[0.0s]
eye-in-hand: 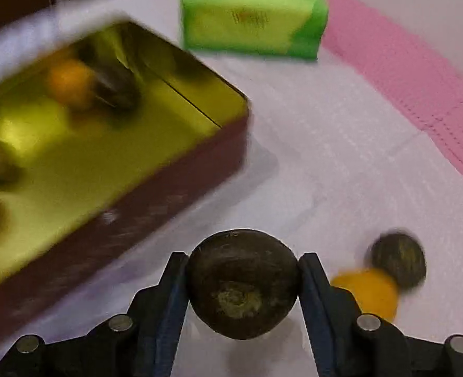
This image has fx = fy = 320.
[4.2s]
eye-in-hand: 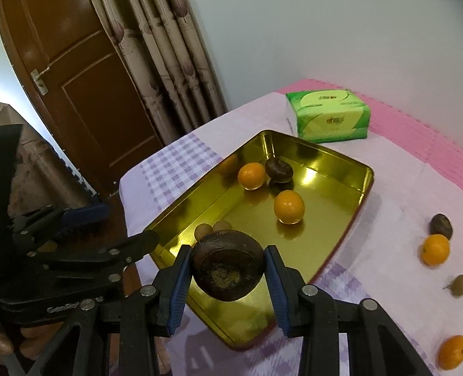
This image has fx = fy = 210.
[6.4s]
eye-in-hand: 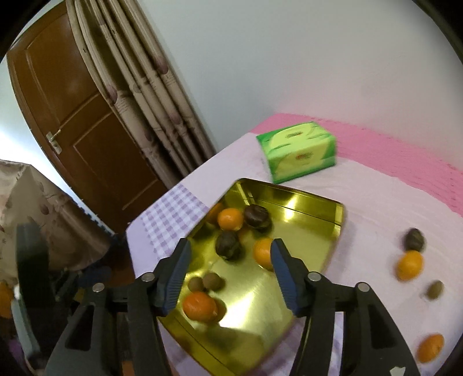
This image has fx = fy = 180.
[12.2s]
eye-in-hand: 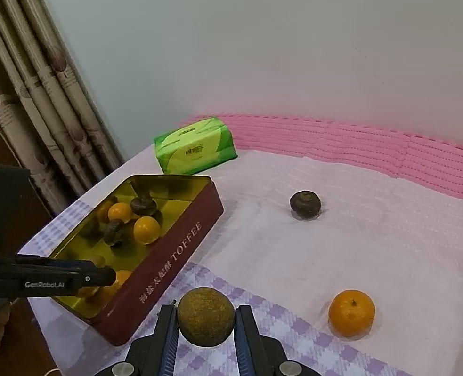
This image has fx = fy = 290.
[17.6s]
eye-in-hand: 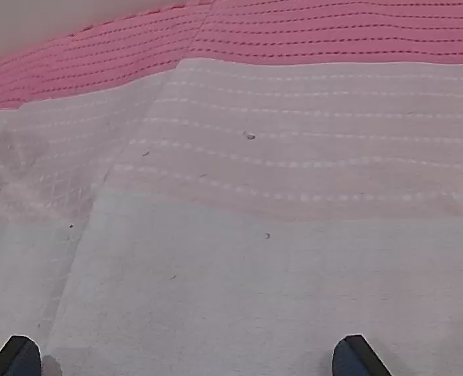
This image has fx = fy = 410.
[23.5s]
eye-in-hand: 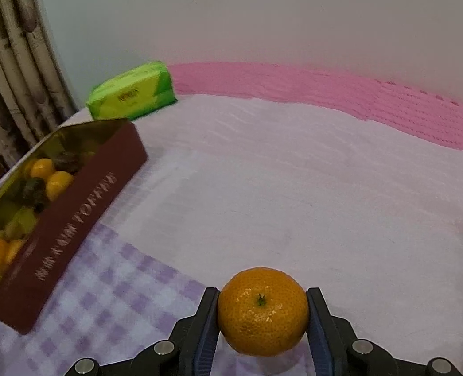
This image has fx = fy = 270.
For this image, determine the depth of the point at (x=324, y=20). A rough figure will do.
0.36 m

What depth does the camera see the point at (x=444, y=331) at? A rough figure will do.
0.11 m

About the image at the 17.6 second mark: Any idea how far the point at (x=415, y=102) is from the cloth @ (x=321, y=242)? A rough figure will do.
0.11 m

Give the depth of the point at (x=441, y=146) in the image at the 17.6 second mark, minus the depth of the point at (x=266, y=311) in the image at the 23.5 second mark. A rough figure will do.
0.08 m

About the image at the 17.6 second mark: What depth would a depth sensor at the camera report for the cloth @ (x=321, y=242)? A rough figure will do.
0.15 m

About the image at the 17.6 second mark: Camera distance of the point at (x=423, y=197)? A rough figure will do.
0.15 m

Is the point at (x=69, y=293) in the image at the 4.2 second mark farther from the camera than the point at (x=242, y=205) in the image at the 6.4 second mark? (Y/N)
N

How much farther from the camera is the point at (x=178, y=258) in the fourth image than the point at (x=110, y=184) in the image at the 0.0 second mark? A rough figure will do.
0.12 m

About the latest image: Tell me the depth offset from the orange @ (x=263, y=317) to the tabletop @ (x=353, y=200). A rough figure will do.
0.11 m

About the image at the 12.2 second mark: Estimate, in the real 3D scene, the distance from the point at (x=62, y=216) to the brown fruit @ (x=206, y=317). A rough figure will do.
0.56 m

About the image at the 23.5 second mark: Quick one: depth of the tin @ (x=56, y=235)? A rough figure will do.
0.20 m

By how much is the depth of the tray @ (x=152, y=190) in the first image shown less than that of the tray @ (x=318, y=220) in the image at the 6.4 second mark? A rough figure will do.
0.07 m

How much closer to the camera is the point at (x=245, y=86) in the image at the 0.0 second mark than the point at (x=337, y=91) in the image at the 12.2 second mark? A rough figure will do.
0.24 m

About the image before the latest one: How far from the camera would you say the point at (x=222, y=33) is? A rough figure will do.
0.29 m

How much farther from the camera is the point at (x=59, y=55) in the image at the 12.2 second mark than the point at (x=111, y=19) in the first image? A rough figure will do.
0.77 m

